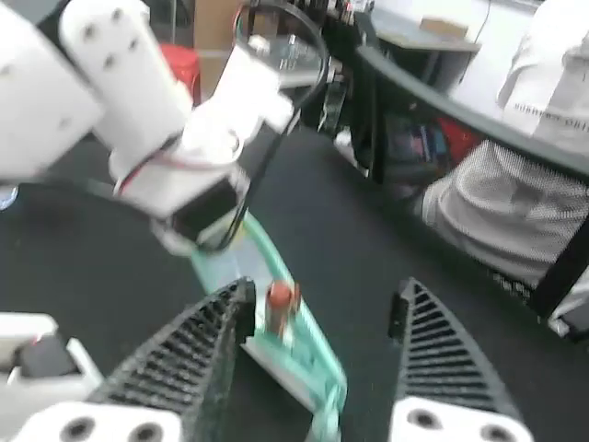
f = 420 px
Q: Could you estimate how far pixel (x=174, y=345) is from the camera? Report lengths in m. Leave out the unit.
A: 0.096
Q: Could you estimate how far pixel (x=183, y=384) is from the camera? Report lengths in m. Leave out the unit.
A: 0.086
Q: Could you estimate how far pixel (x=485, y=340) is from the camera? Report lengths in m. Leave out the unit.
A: 0.458
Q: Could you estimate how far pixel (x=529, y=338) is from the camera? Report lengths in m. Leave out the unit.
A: 0.474
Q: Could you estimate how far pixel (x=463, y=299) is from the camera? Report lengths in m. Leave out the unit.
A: 0.502
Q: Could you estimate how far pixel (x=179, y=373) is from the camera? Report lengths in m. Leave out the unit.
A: 0.088
